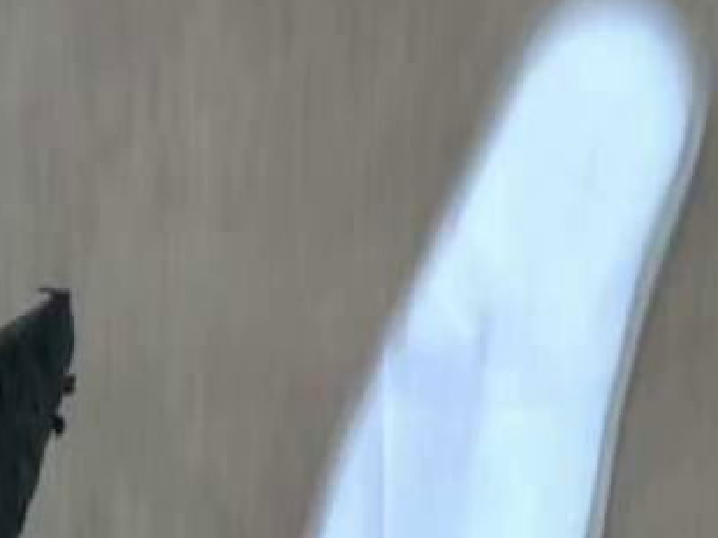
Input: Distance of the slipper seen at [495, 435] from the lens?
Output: 386 mm
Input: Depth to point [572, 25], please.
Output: 469 mm
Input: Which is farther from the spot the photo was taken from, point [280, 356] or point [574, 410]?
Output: point [280, 356]
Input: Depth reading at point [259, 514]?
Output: 422 mm
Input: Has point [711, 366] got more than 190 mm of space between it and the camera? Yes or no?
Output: yes
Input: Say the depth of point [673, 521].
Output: 381 mm
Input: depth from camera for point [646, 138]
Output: 431 mm
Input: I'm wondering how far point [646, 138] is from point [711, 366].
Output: 92 mm
